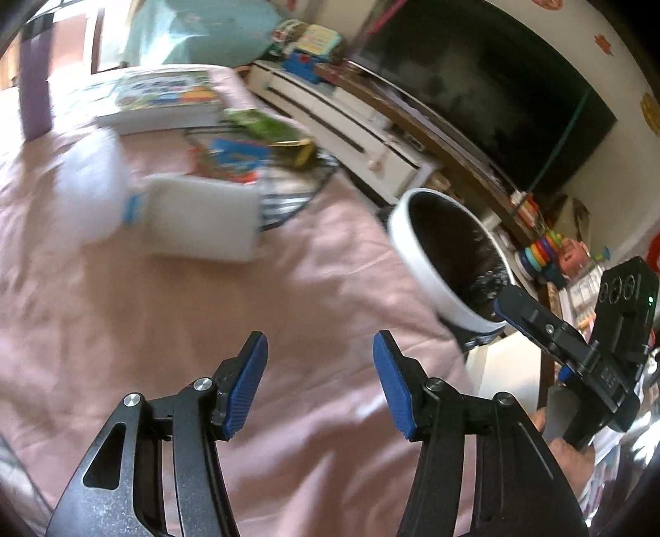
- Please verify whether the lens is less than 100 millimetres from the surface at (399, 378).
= yes
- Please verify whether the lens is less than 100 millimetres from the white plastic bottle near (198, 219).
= no
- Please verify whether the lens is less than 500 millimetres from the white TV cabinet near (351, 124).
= no
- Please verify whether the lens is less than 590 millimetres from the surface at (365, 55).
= no
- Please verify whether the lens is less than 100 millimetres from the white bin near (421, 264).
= no
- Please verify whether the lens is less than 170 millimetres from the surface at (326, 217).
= no
